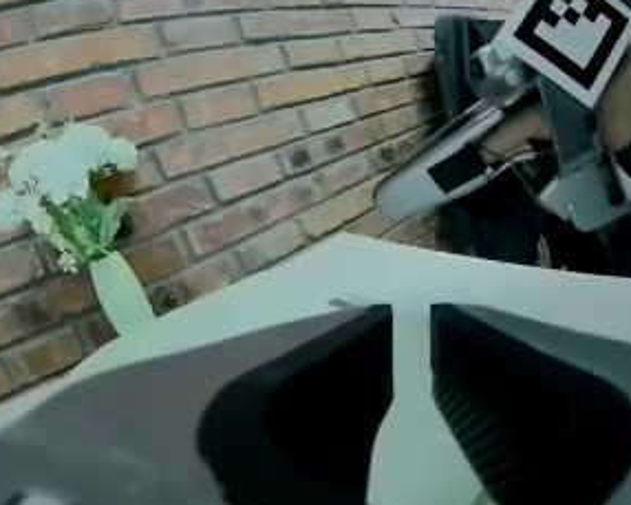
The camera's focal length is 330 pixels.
- Is the point at (623, 122) in excess of 6 cm from the lens?
= Yep.
- Need depth of the point at (594, 215) from the camera. (in cm) Just the number.
= 16.7
- Checking: how far is the point at (373, 212) from the point at (468, 157) in cm? Just the number.
= 49.5
- Is the point at (468, 157) farther from the camera than the point at (164, 148), or is it the other way around?
= point at (164, 148)
- How much distance separates the camera from the point at (557, 195) in cm? Just the number.
= 17.1
